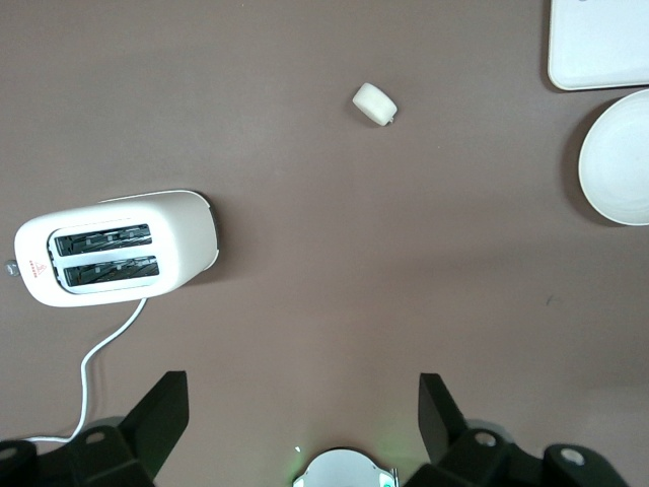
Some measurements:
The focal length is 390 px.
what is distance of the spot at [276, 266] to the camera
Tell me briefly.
From where the picture was taken, the spot at [276, 266] is about 0.660 m away.
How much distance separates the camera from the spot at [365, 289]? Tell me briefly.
Looking through the camera, the spot at [365, 289] is about 0.662 m away.
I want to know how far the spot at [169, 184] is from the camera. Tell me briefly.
In this image, the depth of the spot at [169, 184] is roughly 0.639 m.
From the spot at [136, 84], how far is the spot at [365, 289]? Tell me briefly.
The distance of the spot at [136, 84] from the spot at [365, 289] is about 0.490 m.
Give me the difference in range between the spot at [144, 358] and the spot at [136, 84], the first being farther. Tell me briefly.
The spot at [144, 358] is farther from the camera than the spot at [136, 84] by 0.096 m.
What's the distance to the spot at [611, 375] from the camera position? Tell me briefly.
Seen from the camera, the spot at [611, 375] lies at a depth of 0.676 m.
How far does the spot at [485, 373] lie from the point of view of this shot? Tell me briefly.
Measured from the camera, the spot at [485, 373] is 0.685 m away.
